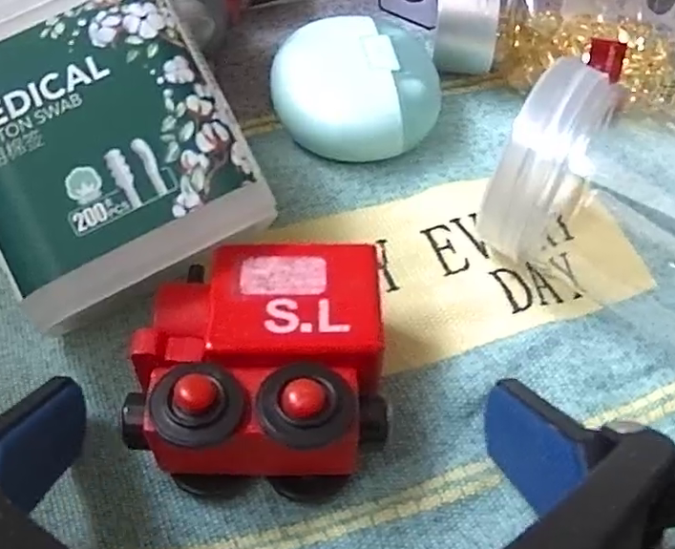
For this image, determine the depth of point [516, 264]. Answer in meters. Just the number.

0.186

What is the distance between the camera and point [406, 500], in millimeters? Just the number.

147

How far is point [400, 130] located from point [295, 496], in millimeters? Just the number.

104

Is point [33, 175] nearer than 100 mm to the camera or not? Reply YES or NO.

NO.

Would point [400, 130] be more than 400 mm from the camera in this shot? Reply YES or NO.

NO.

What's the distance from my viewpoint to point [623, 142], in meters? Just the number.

0.153

